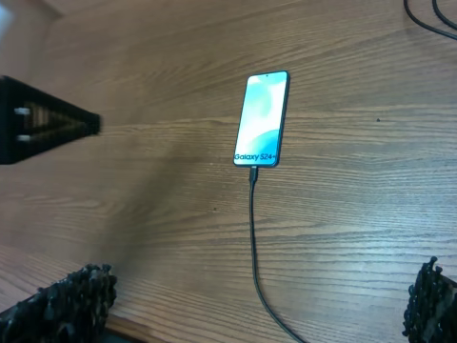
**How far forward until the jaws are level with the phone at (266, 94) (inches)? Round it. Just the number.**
17

